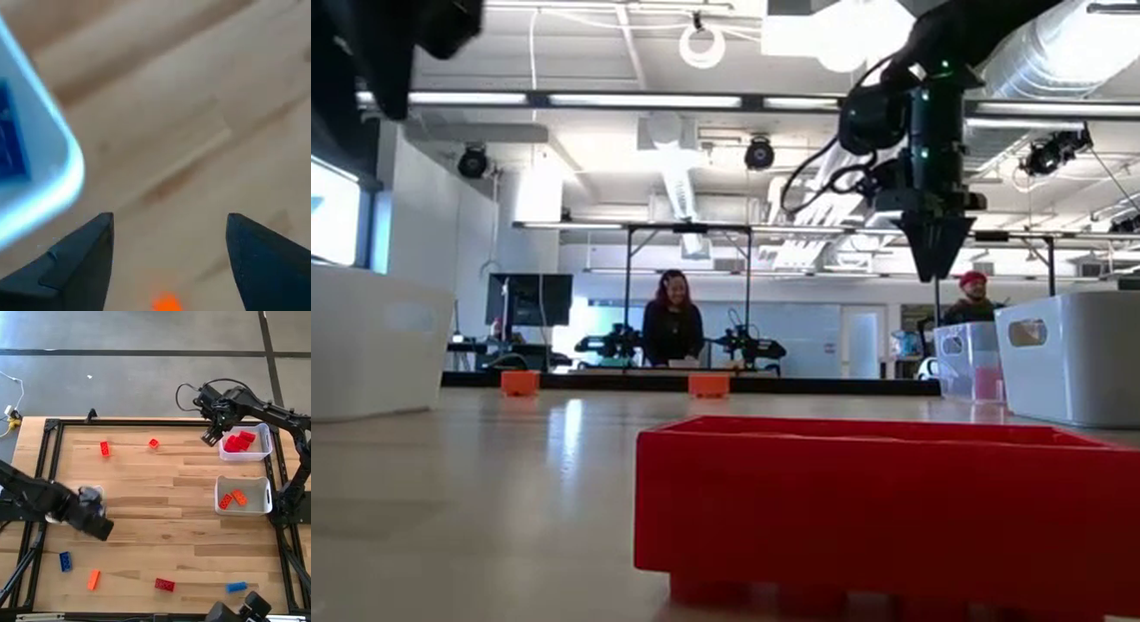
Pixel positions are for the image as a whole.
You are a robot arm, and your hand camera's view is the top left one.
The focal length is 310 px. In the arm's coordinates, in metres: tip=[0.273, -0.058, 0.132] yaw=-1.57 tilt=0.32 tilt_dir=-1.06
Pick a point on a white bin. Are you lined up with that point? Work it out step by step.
White bin: pixel (44, 187)
Where the gripper would land: (109, 165)
Offset right in the image ≈ -0.050 m
Offset up in the image ≈ -0.014 m
Image right, in the arm's axes = (cos(yaw), sin(yaw)) = (cos(-1.57), sin(-1.57)) = (0.001, -1.000)
Image up, in the arm's axes = (-sin(yaw), cos(yaw)) = (1.000, 0.001)
Move = offset right × image right + offset up × image up = -0.050 × (0.001, -1.000) + (-0.014) × (1.000, 0.001) = (-0.014, 0.050) m
New position = tip + move = (0.273, -0.058) + (-0.014, 0.050) = (0.259, -0.008) m
Distance to move = √((-0.014)² + 0.050²) = 0.052 m
Lined up (within 0.02 m)? 0.052 ≥ 0.02, so no
